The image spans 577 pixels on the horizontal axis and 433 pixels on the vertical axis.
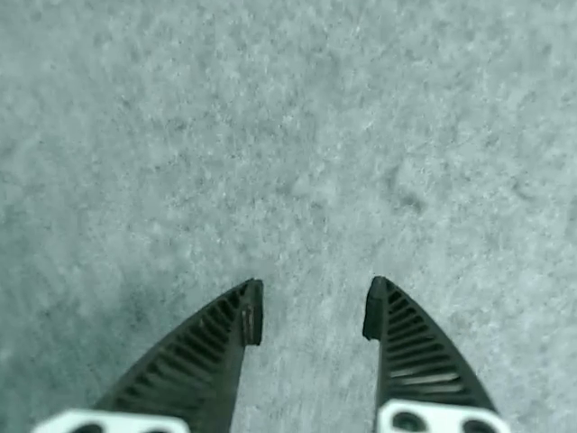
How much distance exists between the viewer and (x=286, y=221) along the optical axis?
17.4cm

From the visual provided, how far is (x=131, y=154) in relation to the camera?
174 millimetres

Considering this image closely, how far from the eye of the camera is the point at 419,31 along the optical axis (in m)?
0.192

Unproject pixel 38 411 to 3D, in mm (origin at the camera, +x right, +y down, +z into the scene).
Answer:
(-101, 76, 157)

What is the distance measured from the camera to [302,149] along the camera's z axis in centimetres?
17.9

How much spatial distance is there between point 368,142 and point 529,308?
0.099 metres

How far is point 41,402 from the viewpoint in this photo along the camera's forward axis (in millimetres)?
158

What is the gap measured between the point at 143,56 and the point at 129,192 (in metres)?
0.062

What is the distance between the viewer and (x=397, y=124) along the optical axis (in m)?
0.184

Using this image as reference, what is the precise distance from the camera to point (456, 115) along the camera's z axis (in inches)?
7.34

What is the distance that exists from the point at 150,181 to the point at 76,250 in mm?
40

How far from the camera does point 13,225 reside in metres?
0.166

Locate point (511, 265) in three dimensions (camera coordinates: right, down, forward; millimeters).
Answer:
(92, 21, 176)

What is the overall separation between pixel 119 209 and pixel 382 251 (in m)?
0.112

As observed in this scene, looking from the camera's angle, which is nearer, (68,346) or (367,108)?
(68,346)

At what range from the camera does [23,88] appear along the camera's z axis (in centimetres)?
17.7

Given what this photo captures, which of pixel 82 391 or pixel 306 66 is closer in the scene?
pixel 82 391

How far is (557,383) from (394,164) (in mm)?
114

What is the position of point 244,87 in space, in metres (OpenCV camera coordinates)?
(-0.024, -0.057, 0.182)

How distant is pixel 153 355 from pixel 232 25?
0.152 metres
